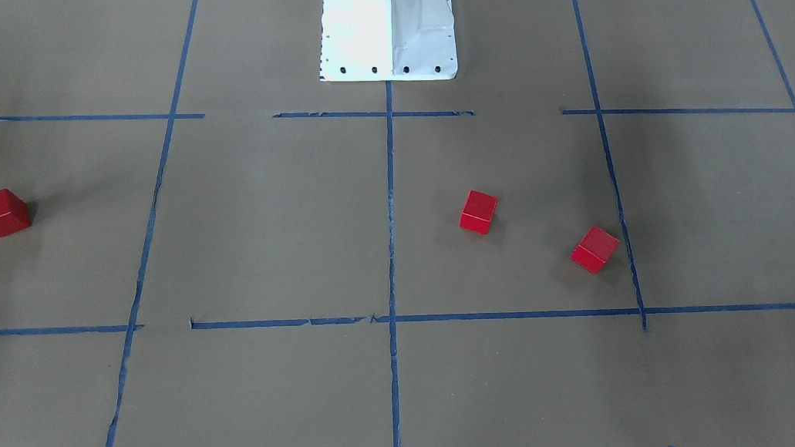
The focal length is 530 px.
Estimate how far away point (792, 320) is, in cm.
86.2
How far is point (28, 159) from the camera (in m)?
0.923
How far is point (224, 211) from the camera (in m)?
0.900
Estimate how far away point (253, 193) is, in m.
0.919
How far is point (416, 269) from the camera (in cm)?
87.5
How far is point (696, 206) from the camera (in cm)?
94.6
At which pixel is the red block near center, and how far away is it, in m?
(478, 213), 0.863 m
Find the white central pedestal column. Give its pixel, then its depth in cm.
(375, 26), 99.6 cm
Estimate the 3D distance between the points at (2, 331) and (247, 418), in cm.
40.0
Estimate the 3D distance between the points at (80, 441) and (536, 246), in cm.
74.1
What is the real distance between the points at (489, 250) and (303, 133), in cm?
40.2
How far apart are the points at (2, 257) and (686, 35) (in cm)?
133.8
